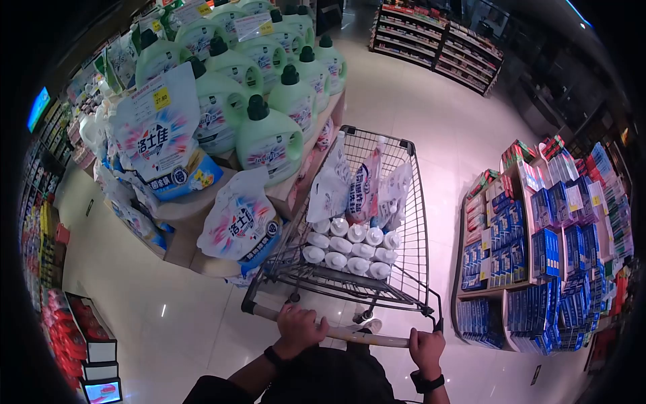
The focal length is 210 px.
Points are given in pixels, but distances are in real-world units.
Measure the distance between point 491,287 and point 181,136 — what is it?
163.1 cm

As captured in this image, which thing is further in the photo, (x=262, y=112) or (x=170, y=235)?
(x=170, y=235)

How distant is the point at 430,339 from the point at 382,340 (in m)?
0.12

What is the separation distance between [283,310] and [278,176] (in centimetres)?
46.7

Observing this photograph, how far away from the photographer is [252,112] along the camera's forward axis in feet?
1.60

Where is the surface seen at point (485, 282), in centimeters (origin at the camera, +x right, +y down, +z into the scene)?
(99.1, 47.1, 102.2)

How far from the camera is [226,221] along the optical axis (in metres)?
0.62

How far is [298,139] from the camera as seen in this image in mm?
684

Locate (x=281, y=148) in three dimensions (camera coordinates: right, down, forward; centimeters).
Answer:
(-16.1, -18.9, 60.4)

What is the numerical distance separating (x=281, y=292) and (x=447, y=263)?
1.35m

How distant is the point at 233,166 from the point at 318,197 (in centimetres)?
31.7

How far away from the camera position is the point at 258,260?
0.77m

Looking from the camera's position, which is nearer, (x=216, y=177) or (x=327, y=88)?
(x=216, y=177)

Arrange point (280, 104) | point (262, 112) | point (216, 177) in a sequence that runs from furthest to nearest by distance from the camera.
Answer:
point (280, 104)
point (216, 177)
point (262, 112)

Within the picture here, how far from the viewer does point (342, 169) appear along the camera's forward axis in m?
0.84

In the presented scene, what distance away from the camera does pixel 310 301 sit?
140.5 cm

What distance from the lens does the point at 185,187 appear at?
486 mm

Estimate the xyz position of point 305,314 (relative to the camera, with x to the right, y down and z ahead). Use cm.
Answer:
(-6.0, 22.5, 40.3)

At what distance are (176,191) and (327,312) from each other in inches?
49.17

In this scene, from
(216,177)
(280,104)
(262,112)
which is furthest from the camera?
(280,104)

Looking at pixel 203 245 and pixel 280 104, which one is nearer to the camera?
pixel 203 245

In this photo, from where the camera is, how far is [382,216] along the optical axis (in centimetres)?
92.9

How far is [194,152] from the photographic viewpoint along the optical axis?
45.9 centimetres
